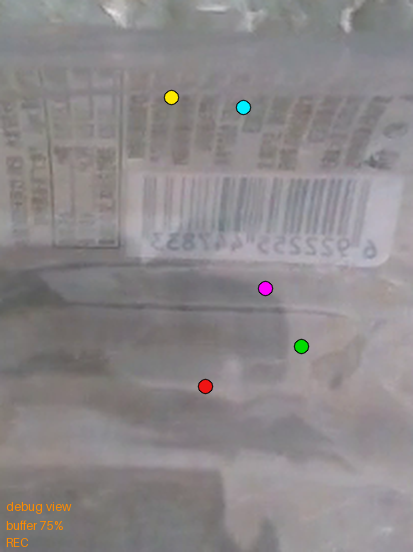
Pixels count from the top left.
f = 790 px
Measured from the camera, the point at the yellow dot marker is 0.13 m away.
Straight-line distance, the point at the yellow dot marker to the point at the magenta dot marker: 0.03 m.
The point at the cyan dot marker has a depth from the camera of 0.13 m.
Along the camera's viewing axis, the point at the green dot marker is 0.13 m out.
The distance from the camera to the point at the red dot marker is 0.12 m.
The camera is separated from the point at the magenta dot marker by 0.13 m.
